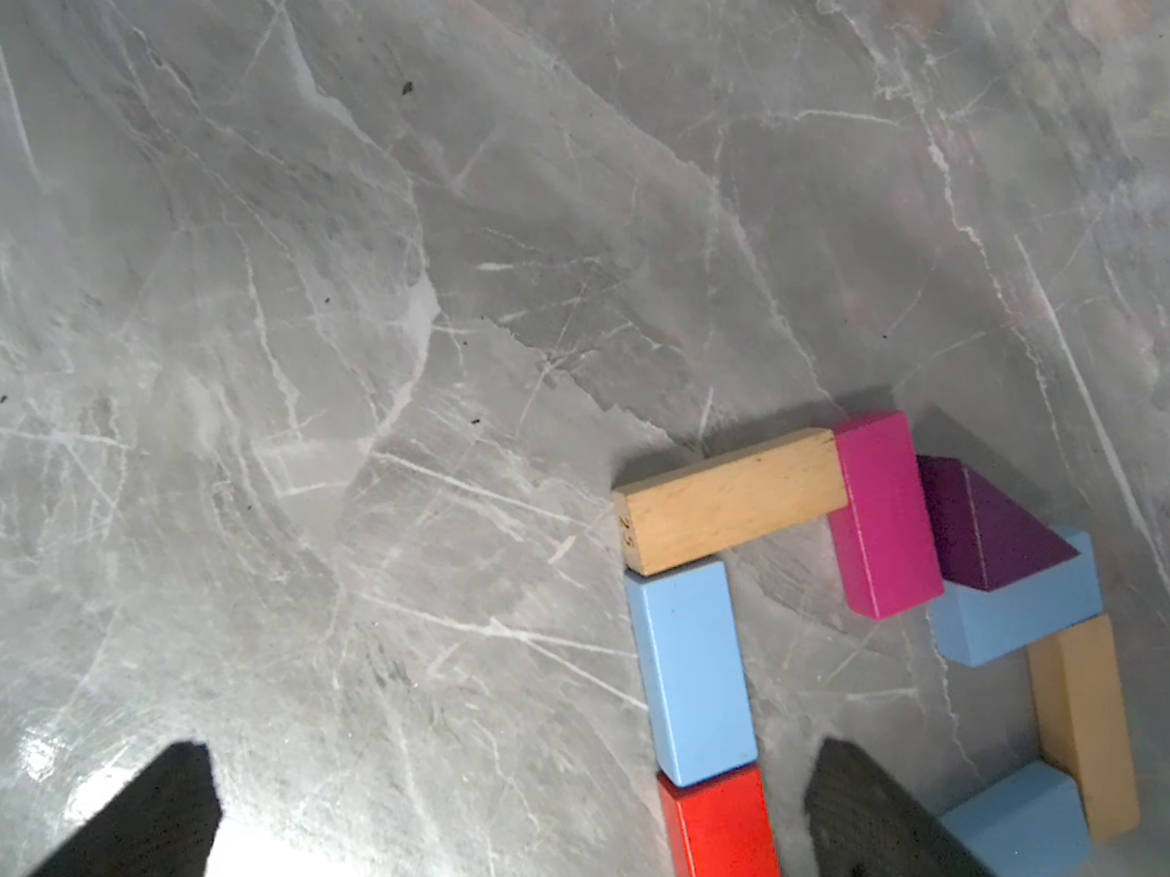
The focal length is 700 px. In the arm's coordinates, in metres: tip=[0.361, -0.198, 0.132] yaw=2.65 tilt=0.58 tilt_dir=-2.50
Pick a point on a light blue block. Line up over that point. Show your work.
Light blue block: at (684, 619)
Going straight down, the gripper lands at: (422, 583)
Error right in the image ≈ 0.079 m
Error up in the image ≈ -0.012 m
Image right, in the arm's axes = (cos(yaw), sin(yaw)) = (cos(2.65), sin(2.65)) = (-0.882, 0.472)
Image up, in the arm's axes = (-sin(yaw), cos(yaw)) = (-0.472, -0.882)
Move = error right × image right + error up × image up = 0.079 × (-0.882, 0.472) + (-0.012) × (-0.472, -0.882) = (-0.064, 0.048) m
Goal = tip + move = (0.361, -0.198) + (-0.064, 0.048) = (0.297, -0.150) m
Length of the move = √((-0.064)² + 0.048²) = 0.080 m
Lined up before the move (within 0.02 m)? 0.080 ≥ 0.02, so no
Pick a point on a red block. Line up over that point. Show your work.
Red block: at (718, 821)
Going straight down, the gripper lands at: (422, 583)
Error right in the image ≈ 0.090 m
Error up in the image ≈ -0.071 m
Image right, in the arm's axes = (cos(yaw), sin(yaw)) = (cos(2.65), sin(2.65)) = (-0.882, 0.472)
Image up, in the arm's axes = (-sin(yaw), cos(yaw)) = (-0.472, -0.882)
Move = error right × image right + error up × image up = 0.090 × (-0.882, 0.472) + (-0.071) × (-0.472, -0.882) = (-0.046, 0.105) m
Goal = tip + move = (0.361, -0.198) + (-0.046, 0.105) = (0.315, -0.093) m
Length of the move = √((-0.046)² + 0.105²) = 0.115 m
Lined up before the move (within 0.02 m)? 0.115 ≥ 0.02, so no
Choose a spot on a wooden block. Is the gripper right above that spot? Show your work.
Wooden block: at (774, 486)
Going straight down, the gripper lands at: (422, 583)
Error right in the image ≈ 0.111 m
Error up in the image ≈ 0.025 m
Image right, in the arm's axes = (cos(yaw), sin(yaw)) = (cos(2.65), sin(2.65)) = (-0.882, 0.472)
Image up, in the arm's axes = (-sin(yaw), cos(yaw)) = (-0.472, -0.882)
Move = error right × image right + error up × image up = 0.111 × (-0.882, 0.472) + 0.025 × (-0.472, -0.882) = (-0.110, 0.030) m
Goal = tip + move = (0.361, -0.198) + (-0.110, 0.030) = (0.251, -0.168) m
Length of the move = √((-0.110)² + 0.030²) = 0.114 m
Lined up (within 0.02 m)? 0.114 ≥ 0.02, so no
